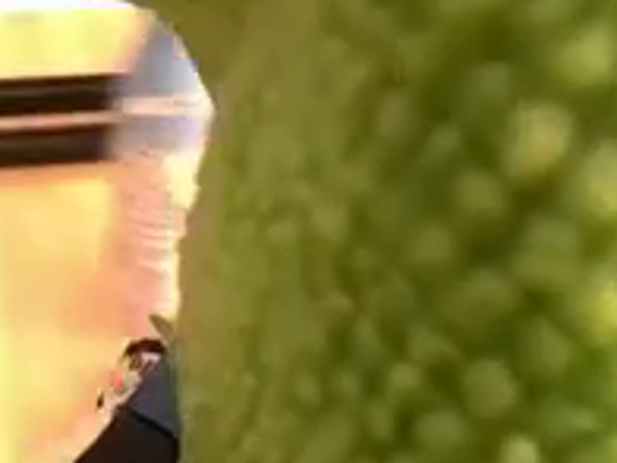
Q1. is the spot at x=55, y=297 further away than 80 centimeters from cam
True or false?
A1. false

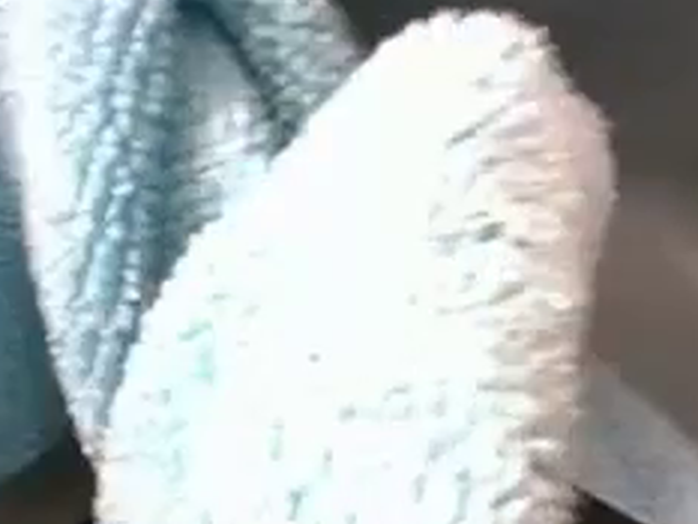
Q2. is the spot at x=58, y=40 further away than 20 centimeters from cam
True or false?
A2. false

